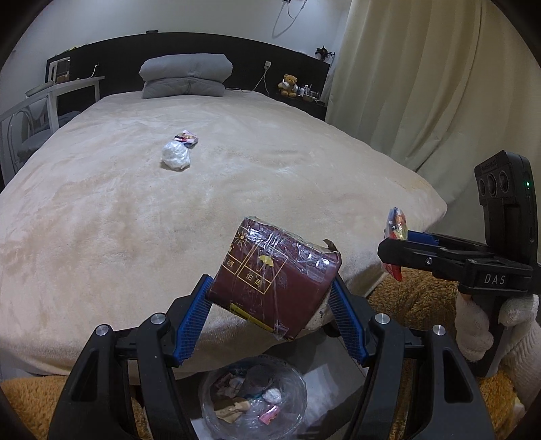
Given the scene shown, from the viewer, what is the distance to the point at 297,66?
1779mm

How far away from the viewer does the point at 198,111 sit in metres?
0.725

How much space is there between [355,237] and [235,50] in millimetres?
2041

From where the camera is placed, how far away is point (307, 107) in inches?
75.55

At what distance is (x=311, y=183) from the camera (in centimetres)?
38.6

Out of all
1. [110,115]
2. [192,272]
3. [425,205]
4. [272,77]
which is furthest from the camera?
[272,77]

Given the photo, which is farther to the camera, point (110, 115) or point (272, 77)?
point (272, 77)

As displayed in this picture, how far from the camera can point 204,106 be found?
0.826 m

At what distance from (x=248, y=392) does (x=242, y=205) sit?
0.497 m

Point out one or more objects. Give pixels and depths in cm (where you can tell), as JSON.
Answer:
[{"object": "clear trash bag", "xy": [254, 396]}, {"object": "crumpled white wad", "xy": [175, 156], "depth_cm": 33.5}, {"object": "bed", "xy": [135, 210], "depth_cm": 23.3}, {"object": "dark red box", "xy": [274, 278], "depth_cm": 9.6}, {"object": "small colourful wrapper", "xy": [187, 138], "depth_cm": 40.1}]

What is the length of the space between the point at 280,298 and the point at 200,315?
41 millimetres

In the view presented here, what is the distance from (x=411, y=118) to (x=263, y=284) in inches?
60.34

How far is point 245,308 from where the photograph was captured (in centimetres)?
9.6

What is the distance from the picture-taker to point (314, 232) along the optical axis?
30.2cm

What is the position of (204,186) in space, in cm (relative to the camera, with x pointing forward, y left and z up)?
(30.5, 10.4, 6.1)

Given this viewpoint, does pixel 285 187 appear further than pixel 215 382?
No

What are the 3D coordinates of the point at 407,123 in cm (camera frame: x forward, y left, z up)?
(107.8, -92.6, 70.1)

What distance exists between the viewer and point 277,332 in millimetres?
92
